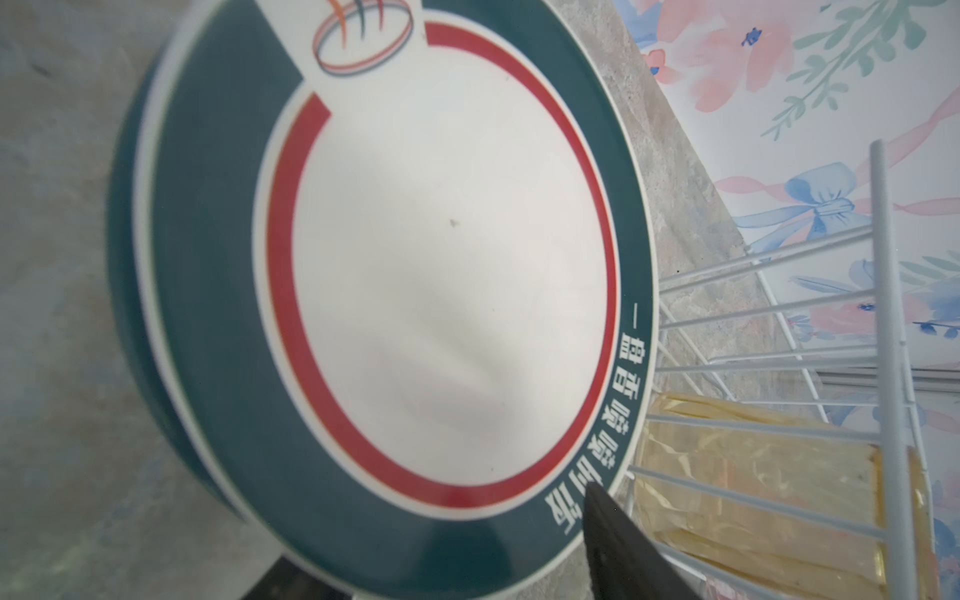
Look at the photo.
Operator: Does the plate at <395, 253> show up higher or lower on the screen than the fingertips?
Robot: higher
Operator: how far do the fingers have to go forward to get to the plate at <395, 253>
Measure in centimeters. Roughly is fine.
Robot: 4 centimeters
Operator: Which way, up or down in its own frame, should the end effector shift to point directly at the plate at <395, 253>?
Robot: up
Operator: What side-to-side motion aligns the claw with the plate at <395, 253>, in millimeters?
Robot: 23 millimeters to the left
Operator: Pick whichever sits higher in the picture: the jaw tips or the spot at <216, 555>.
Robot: the jaw tips
